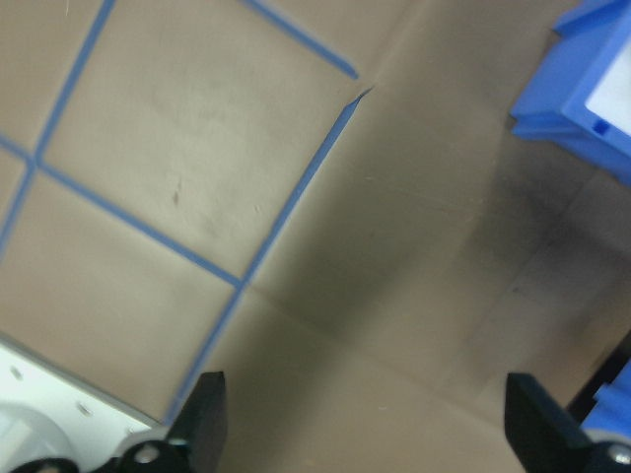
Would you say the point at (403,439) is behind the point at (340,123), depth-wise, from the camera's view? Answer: Yes
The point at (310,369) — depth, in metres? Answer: ~0.50 m
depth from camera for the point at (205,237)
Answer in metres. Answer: ~0.47 m
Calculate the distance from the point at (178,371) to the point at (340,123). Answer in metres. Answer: ~0.32 m
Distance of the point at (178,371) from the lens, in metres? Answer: ~0.50 m
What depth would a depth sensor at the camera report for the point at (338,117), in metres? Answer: ~0.44 m
